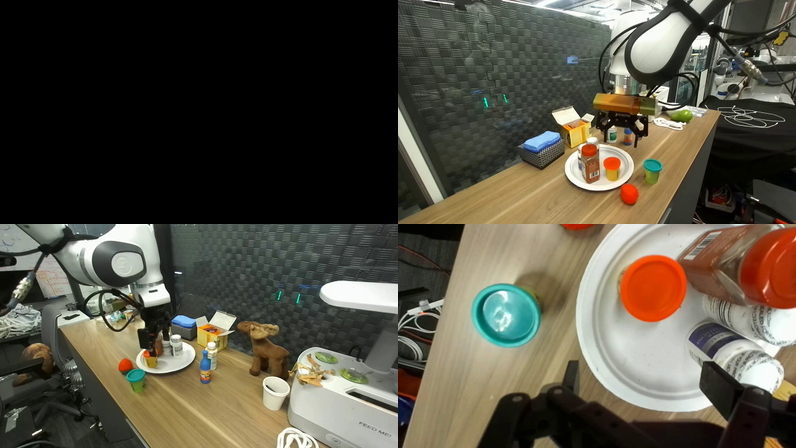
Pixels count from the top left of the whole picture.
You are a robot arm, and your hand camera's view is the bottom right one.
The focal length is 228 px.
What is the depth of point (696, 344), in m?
0.225
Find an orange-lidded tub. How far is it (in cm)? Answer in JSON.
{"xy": [652, 287], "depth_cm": 17.3}
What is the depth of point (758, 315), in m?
0.158
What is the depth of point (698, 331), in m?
0.233
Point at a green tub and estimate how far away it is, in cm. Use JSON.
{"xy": [506, 315], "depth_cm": 18.1}
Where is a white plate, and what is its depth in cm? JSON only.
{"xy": [643, 358], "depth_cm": 25.4}
